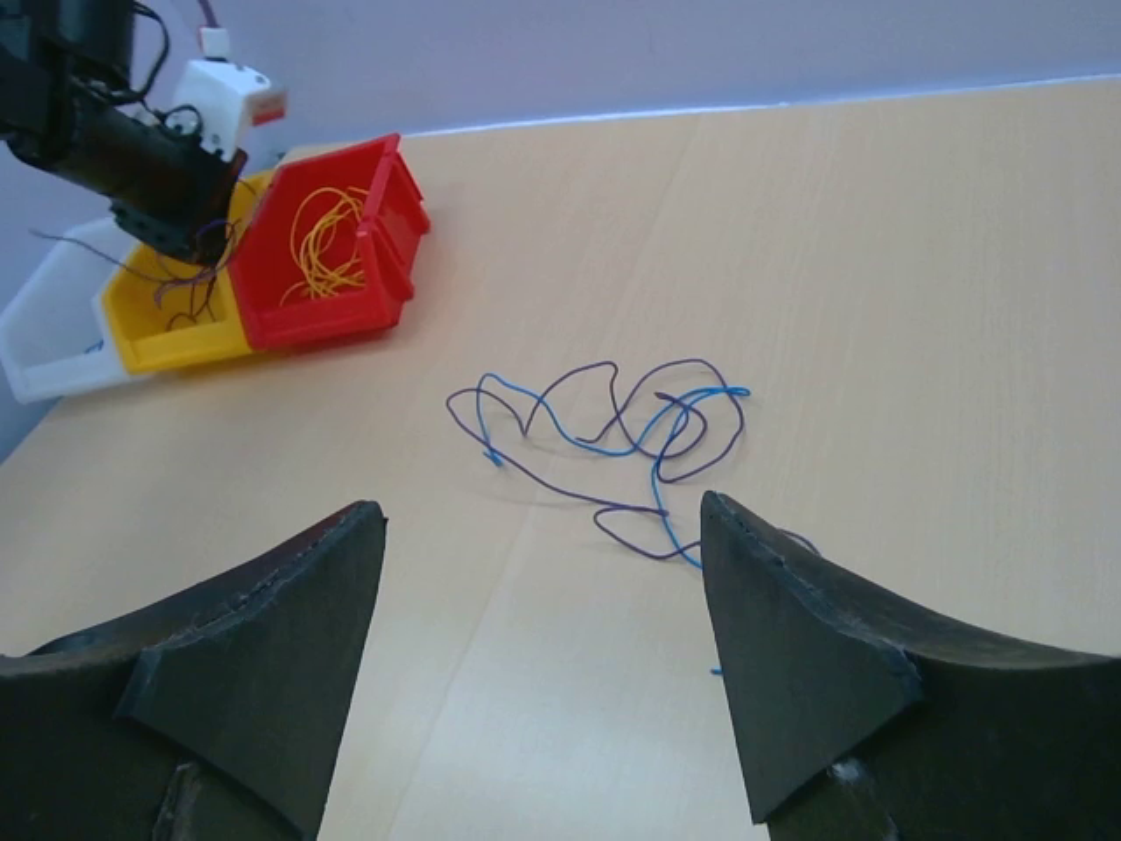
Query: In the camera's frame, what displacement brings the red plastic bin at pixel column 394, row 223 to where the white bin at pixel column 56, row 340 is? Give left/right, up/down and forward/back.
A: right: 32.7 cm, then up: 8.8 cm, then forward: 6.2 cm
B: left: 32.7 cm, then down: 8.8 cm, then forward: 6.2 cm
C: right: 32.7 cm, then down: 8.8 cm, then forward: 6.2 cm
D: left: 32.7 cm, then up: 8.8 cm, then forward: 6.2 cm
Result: B
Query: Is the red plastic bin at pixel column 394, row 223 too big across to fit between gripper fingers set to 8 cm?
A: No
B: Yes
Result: B
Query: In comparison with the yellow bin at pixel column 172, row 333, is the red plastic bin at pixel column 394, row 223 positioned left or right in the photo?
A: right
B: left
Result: A
